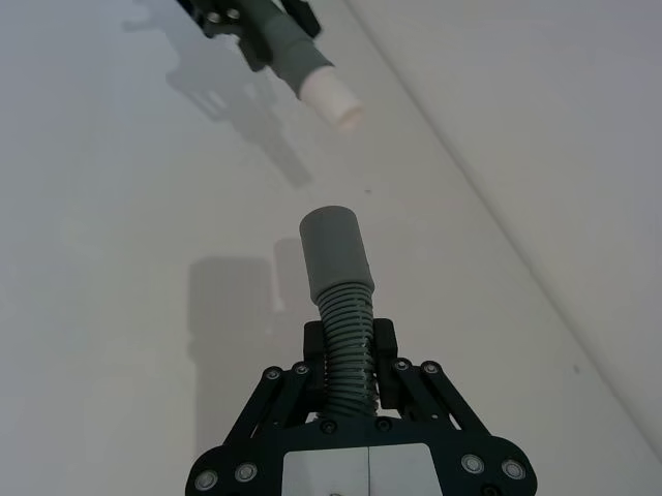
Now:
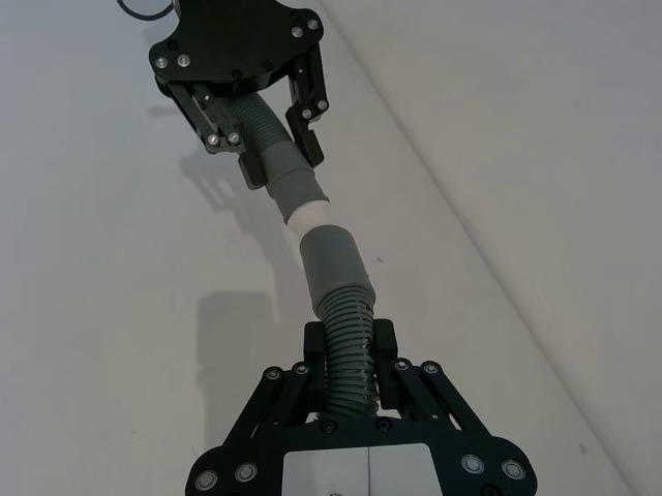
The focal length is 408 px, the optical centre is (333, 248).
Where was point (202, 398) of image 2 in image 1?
[191, 333]
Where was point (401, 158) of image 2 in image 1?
[387, 85]
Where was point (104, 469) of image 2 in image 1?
[94, 407]
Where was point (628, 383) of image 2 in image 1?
[623, 301]
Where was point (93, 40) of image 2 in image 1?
out of view
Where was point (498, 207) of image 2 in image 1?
[490, 132]
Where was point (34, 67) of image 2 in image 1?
out of view
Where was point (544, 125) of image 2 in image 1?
[538, 37]
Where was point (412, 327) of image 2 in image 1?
[406, 255]
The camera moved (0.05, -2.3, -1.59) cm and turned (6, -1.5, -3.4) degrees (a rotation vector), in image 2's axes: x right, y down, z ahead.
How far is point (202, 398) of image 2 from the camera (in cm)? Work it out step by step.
Match in image 1: (191, 333)
Lens distortion: small
Corrected for the turn = (191, 333) rotated by (-6, 1.5, 3.4) degrees = (193, 369)
Shift in y = 369 − 398 = -29 px
Pixels from centre = 369 − 248 = 121 px
Depth = (focal length × move down − pixels from centre × move ahead) / shift = (408 × (-2.3) − 121 × (-1.59)) / (-29) = (-938.4 − (-192.39)) / (-29) = -746.01 / (-29) = 25.7 cm
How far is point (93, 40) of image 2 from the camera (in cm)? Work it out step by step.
Match in image 1: out of view, so can't triangulate
Estimated depth ≈ 35.4 cm
